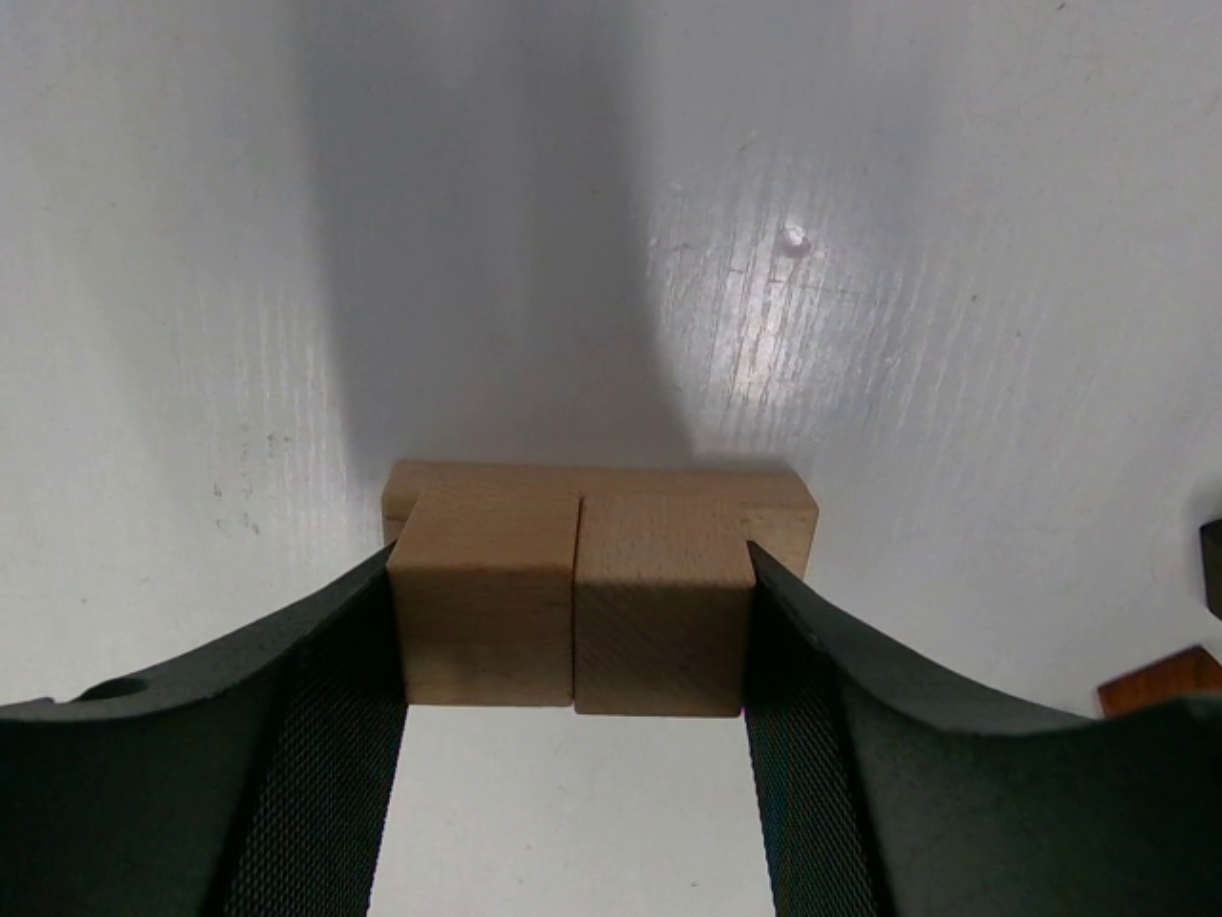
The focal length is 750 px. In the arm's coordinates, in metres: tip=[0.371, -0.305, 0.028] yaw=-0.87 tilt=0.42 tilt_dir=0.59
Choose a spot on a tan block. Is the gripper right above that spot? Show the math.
Tan block: at (663, 583)
Spot straight below the gripper: (578, 552)
Gap right in the picture ≈ 0.013 m
Gap up in the picture ≈ 0.011 m (as if seen from straight overhead; perspective puts the point's pixel below the landing spot)
Picture right, in the arm's axes = (cos(yaw), sin(yaw)) = (cos(-0.87), sin(-0.87)) = (0.645, -0.764)
Picture up, in the arm's axes = (-sin(yaw), cos(yaw)) = (0.764, 0.645)
Move = gap right · picture right + gap up · picture up = 0.013 · (0.645, -0.764) + 0.011 · (0.764, 0.645) = (0.017, -0.003) m
Target = tip + move = (0.371, -0.305) + (0.017, -0.003) = (0.388, -0.308) m
Distance to move = √(0.017² + (-0.003)²) = 0.017 m
Lined up (within 0.02 m)? 0.017 < 0.02, so yes
